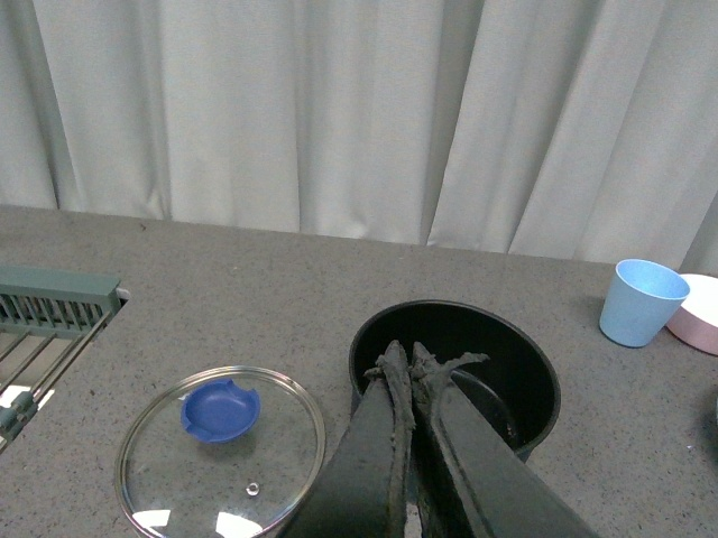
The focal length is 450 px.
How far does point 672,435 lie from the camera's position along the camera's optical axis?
423 millimetres

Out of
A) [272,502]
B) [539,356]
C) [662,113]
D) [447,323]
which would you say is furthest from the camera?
[662,113]

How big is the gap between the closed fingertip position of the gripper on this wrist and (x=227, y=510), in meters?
0.303

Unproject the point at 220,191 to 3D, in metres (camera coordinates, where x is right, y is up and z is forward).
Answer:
(-0.206, 0.127, 0.667)

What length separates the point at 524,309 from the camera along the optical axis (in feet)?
1.884

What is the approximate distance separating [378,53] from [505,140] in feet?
0.654

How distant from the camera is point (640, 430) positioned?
1.394ft

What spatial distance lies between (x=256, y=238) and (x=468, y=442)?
0.636 meters

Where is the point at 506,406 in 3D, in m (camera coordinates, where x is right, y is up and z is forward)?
(0.139, -0.122, 0.419)

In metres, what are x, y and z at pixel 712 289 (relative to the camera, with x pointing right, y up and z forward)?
(0.460, -0.018, 0.576)

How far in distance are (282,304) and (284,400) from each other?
0.500 feet

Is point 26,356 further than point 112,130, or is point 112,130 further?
point 112,130

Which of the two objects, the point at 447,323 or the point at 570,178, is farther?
the point at 570,178

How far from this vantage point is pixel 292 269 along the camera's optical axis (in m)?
0.612

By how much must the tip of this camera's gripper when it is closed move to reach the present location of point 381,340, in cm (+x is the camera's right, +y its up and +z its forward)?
(1.2, -4.2, 31.9)

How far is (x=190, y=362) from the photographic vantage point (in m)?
0.461

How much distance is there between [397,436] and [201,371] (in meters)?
0.421

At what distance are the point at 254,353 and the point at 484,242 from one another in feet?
1.278

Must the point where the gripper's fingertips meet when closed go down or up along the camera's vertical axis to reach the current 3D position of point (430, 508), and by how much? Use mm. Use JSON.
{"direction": "down", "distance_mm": 24}

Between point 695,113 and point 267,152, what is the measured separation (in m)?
0.550

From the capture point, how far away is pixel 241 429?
1.103 ft

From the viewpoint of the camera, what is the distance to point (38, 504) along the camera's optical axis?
1.094 feet

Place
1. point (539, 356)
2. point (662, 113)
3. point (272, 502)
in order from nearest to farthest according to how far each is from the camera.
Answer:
point (272, 502) → point (539, 356) → point (662, 113)

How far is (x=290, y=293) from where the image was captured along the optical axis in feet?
1.865

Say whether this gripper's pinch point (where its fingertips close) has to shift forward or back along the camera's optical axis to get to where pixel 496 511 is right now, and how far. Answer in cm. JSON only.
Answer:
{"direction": "back", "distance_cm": 4.4}

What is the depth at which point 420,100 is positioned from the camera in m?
0.556
